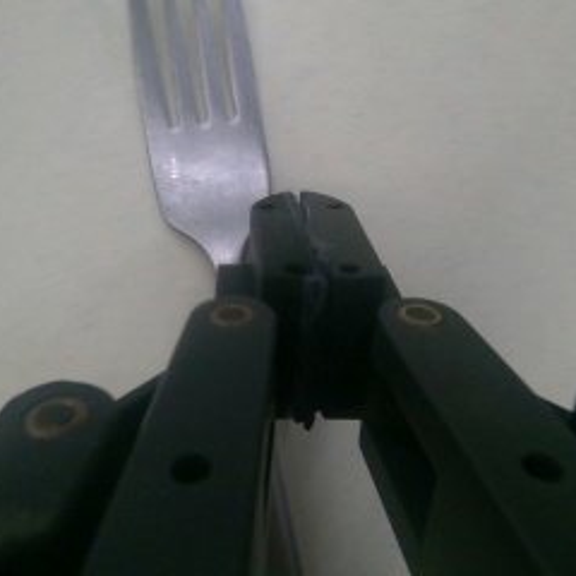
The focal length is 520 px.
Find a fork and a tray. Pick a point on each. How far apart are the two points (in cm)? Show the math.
Fork: at (202, 133), depth ≈ 10.5 cm
Tray: at (531, 145), depth ≈ 11.3 cm
Offset in the image plane ≈ 7.1 cm
Depth offset = 11.3 − 10.5 = 0.8 cm
Total distance = √(offset in the image plane² + depth offset²) = √(7.1² + 0.8²) = 7.1 cm
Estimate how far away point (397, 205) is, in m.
0.110
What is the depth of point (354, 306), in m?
0.081
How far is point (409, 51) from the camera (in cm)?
10.9
